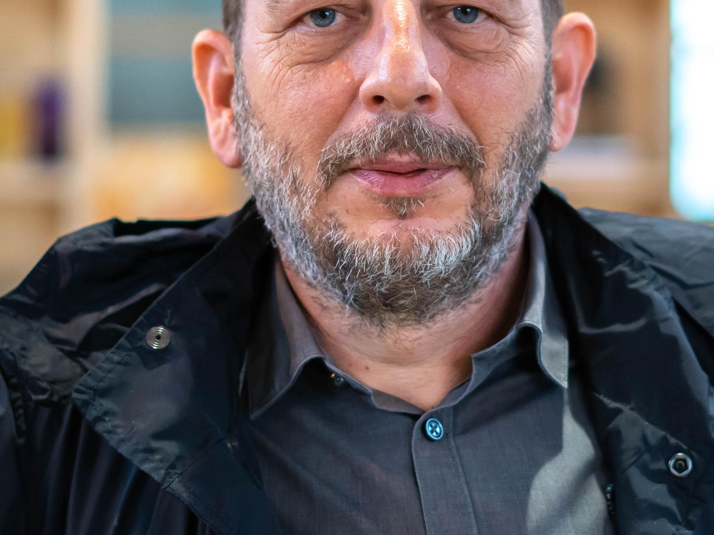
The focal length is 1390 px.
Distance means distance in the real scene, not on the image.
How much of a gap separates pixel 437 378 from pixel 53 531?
1.13ft

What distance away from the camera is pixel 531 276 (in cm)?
126

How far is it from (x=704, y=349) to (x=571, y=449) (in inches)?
5.7

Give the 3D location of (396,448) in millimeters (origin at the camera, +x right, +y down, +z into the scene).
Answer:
(34, 152, 1172)

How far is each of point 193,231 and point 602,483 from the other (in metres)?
0.42

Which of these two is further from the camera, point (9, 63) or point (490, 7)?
point (9, 63)

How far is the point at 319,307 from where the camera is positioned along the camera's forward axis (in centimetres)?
121

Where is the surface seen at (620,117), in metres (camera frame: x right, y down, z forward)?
(0.82, -0.47, 4.31)

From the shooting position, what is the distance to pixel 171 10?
465 cm

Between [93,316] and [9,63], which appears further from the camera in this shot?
[9,63]

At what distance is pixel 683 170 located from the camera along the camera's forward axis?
464 cm

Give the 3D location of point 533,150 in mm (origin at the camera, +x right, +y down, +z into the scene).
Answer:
(149, -99, 1168)

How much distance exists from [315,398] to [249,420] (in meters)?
0.06

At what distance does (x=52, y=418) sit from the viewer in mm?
1139

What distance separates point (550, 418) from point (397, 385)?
14 centimetres

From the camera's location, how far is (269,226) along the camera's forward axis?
1.18 m

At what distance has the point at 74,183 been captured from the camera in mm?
4091

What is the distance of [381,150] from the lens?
43.7 inches

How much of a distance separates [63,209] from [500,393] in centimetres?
321

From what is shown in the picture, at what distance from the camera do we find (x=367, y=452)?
1.17 m
